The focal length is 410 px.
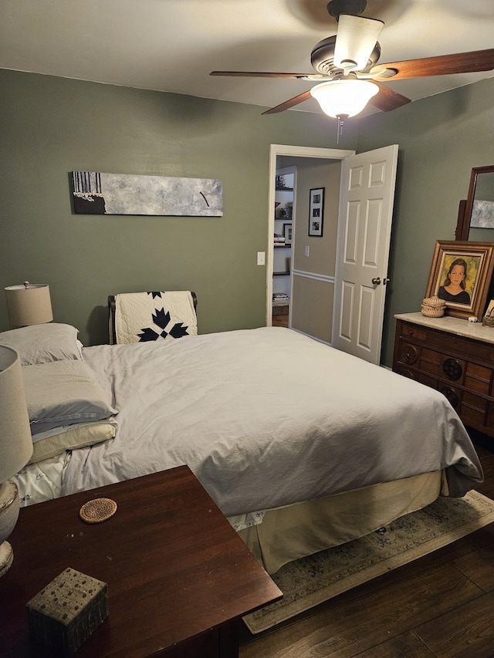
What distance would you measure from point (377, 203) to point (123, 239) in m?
2.27

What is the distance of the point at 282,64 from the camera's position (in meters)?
2.65

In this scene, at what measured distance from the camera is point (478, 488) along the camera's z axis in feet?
7.84

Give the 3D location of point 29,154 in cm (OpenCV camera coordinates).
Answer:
(-158, -127, 299)

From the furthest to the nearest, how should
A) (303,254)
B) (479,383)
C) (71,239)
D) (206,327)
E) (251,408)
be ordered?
(303,254)
(206,327)
(71,239)
(479,383)
(251,408)

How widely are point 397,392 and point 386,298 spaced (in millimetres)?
2276

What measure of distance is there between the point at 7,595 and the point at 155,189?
10.1 feet

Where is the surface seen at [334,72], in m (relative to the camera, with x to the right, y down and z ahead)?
(0.43, -1.25, 2.00)

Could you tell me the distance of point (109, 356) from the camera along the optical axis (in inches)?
102

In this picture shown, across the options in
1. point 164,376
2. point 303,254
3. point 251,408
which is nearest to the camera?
point 251,408

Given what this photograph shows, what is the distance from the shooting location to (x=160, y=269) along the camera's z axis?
11.8ft

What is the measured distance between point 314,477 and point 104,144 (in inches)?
114

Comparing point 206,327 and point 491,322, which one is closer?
point 491,322

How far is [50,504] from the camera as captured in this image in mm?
1131

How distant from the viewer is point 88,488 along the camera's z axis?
137 centimetres

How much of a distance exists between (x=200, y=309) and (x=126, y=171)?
1.31m

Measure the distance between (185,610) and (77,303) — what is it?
2.91m

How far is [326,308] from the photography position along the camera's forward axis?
15.9 feet

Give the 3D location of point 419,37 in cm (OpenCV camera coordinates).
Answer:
(95, -161, 227)

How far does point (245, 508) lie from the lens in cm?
157

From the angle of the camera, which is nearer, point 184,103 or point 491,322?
point 491,322

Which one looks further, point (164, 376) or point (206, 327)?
point (206, 327)

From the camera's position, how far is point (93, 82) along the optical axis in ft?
10.1
